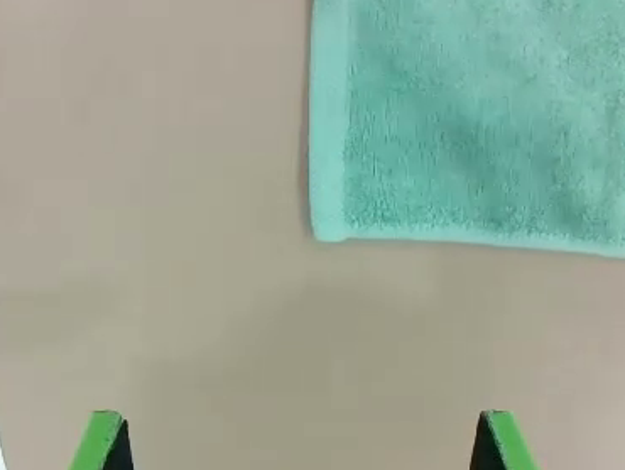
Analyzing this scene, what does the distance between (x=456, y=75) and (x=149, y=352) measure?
0.203 meters

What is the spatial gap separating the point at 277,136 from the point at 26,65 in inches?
4.75

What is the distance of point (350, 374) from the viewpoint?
0.316 m

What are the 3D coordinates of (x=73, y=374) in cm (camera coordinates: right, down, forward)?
(-12.7, 7.3, 30.2)

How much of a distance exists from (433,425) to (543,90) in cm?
19.1

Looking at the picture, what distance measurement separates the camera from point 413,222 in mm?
290

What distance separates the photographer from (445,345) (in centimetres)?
31.5

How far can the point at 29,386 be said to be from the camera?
30.3 cm

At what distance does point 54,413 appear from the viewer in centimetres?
31.0

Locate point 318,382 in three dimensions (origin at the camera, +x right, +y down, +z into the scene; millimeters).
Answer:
(3, 78, 316)

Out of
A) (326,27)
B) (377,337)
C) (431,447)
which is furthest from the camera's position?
(431,447)

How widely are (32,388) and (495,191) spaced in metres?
0.264

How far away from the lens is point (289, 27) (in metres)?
0.257

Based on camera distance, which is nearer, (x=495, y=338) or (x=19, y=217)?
(x=19, y=217)

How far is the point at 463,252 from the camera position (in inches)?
11.74

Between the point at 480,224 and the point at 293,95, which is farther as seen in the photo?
the point at 480,224

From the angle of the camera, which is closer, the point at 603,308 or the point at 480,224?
the point at 480,224

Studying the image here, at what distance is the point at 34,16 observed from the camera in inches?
9.54

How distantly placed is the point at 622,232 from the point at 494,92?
109 millimetres

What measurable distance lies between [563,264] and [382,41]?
15.0 centimetres

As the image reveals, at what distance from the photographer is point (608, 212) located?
11.73 inches

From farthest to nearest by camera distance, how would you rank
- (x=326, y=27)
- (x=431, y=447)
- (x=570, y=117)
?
(x=431, y=447) → (x=570, y=117) → (x=326, y=27)

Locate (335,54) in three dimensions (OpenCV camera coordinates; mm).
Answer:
(10, -79, 261)
